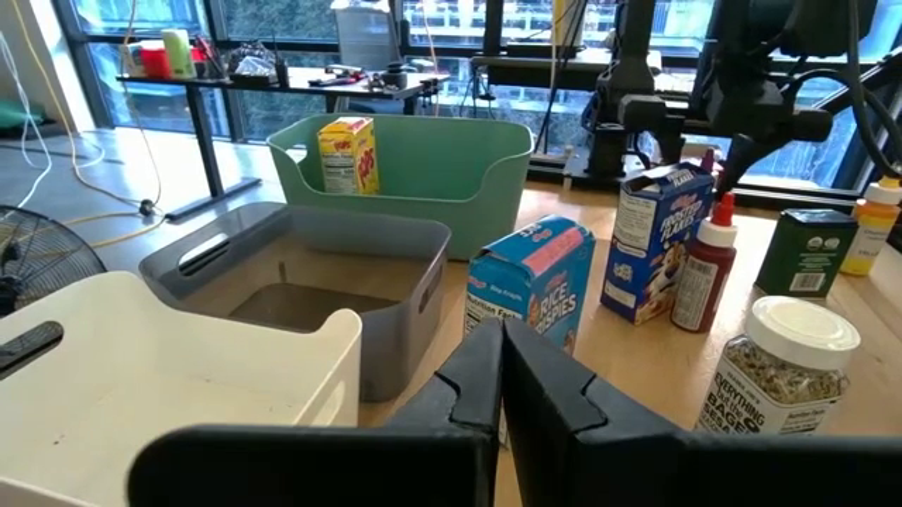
The gripper is, relative to the white-lidded jar in this image, on the left.
The grey bin located at (283, 262) reaches the white-lidded jar located at (778, 387) after moving, by the camera's directions, 0.321 metres to the right, 0.058 metres down and 0.223 metres back.
Along the image's vertical axis, the blue cereal box located at (665, 197) is displaced from the white-lidded jar in this direction: up.
versus the white-lidded jar, the blue cereal box located at (665, 197) in camera depth: farther
